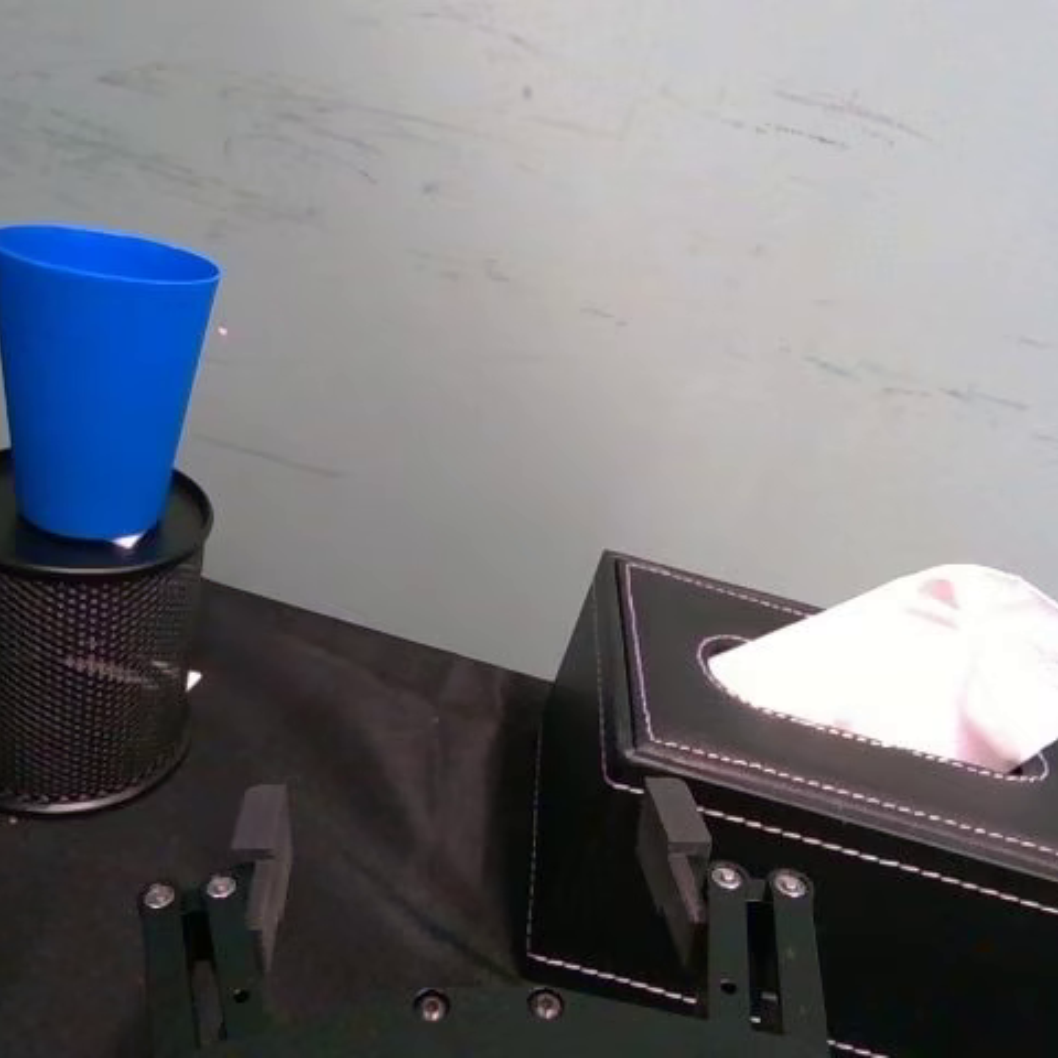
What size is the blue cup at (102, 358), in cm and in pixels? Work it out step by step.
Real size: about 9.4 cm
Edge pixels: (102, 232), (102, 538)
Size in the image = 538 - 232 = 306 px
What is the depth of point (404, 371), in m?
0.636
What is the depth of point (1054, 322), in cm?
53.3
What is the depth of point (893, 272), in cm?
54.1
